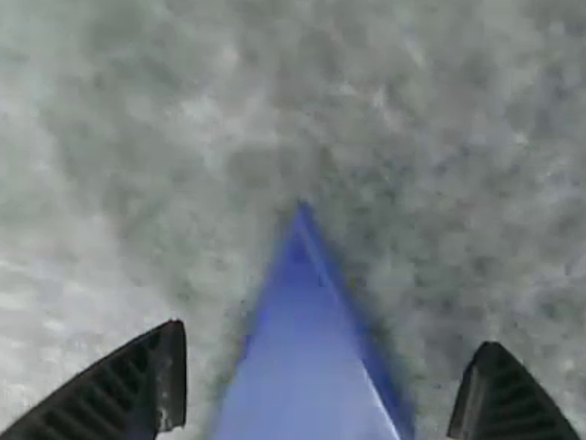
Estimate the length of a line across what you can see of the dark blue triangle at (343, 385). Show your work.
Actual size ≈ 3.6 cm
Opposite edges: (242, 350), (412, 409)
Size in the image = sqrt((412 - 242)^2 + (409 - 350)^2) = 180 px
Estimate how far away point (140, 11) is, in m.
0.12
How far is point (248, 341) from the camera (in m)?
0.12
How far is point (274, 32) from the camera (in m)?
0.11
